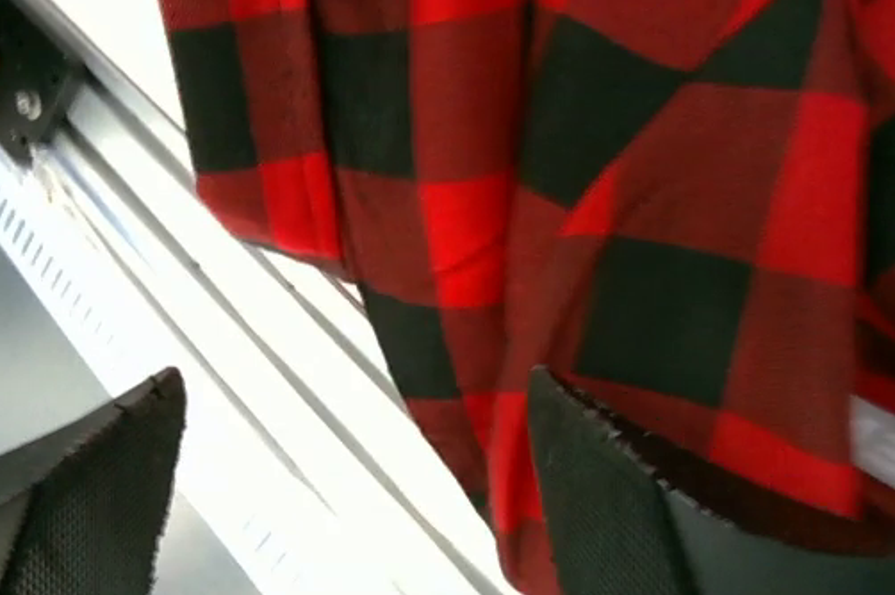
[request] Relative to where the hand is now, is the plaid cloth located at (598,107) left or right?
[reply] The plaid cloth lies to the gripper's right.
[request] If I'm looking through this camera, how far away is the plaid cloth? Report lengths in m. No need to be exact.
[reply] The plaid cloth lies at roughly 0.17 metres from the camera.
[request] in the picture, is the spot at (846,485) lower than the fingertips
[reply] Yes.
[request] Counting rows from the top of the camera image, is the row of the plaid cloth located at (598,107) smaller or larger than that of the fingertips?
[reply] The row number is smaller for the plaid cloth located at (598,107).
